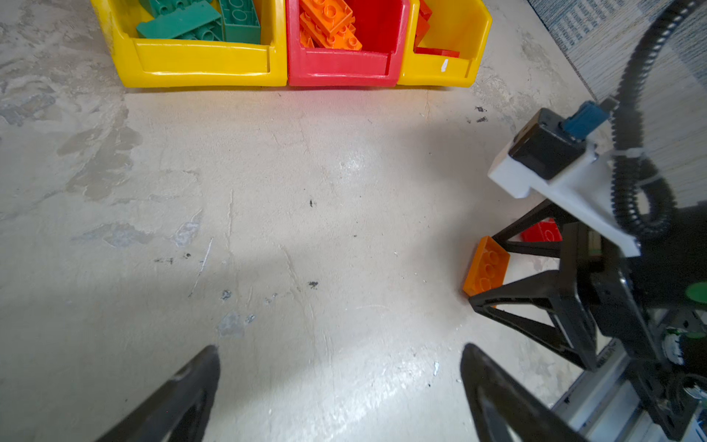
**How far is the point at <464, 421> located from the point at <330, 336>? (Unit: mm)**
131 millimetres

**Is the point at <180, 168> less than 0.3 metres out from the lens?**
yes

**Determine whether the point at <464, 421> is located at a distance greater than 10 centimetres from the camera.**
yes

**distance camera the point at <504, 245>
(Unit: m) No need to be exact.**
0.26 metres

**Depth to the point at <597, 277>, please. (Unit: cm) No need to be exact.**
15 centimetres

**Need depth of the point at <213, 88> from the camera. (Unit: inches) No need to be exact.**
9 inches

